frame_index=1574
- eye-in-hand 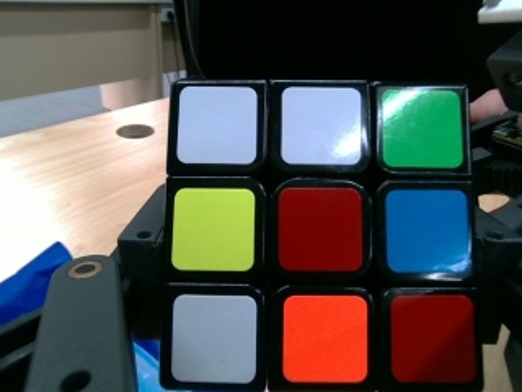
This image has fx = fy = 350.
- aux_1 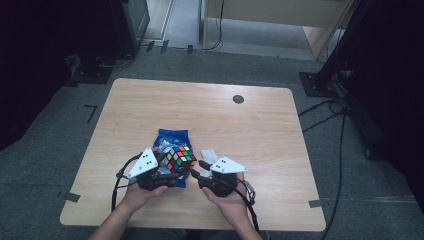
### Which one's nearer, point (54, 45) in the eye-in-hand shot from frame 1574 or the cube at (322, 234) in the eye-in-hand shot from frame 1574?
The cube at (322, 234) in the eye-in-hand shot from frame 1574

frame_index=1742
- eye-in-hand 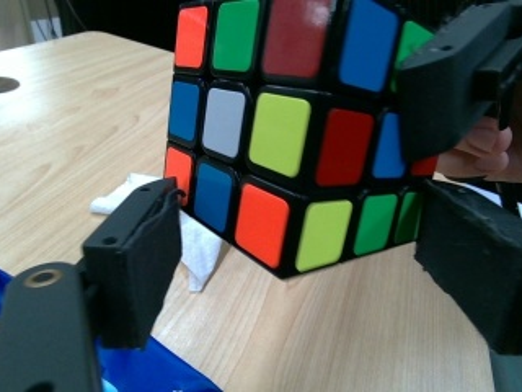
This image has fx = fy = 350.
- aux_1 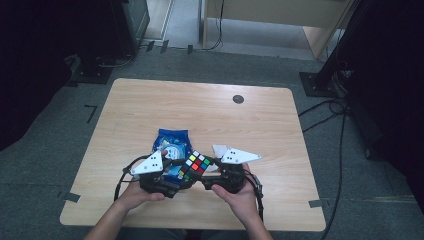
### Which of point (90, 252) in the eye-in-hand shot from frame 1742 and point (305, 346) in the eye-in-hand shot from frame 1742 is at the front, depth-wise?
Point (90, 252) in the eye-in-hand shot from frame 1742

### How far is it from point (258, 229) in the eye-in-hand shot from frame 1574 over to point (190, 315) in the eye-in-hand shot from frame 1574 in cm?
Around 2.3 cm

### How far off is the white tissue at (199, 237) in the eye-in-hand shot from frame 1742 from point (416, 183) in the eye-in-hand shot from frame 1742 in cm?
Around 17.4 cm

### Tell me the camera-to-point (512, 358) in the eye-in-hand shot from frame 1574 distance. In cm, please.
Around 6.9 cm

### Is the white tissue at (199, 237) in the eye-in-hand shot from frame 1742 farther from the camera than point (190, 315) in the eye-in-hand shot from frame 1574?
Yes

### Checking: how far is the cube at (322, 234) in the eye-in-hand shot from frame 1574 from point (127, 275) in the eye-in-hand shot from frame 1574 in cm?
Around 4.3 cm

